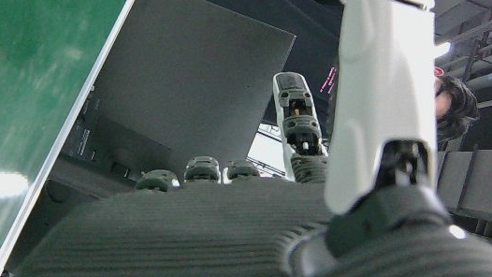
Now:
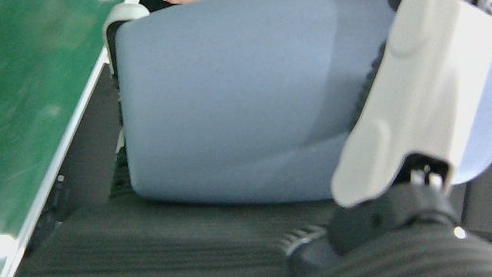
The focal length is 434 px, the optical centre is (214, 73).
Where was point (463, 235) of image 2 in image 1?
on the gripper
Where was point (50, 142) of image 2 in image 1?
out of view
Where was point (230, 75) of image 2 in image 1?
out of view
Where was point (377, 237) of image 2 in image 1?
on the gripper
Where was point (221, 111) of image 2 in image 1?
out of view
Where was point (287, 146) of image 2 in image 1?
out of view
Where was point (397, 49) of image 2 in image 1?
moved
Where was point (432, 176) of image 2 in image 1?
on the gripper
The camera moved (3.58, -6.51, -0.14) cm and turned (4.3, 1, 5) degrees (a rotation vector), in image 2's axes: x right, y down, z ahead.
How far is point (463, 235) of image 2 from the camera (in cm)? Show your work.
Same point in image 1: it moves with the camera, so can't triangulate
Depth by eye: about 6.5 cm
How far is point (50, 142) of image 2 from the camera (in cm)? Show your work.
Same point in image 1: out of view, so can't triangulate
Depth by eye: about 26.7 cm
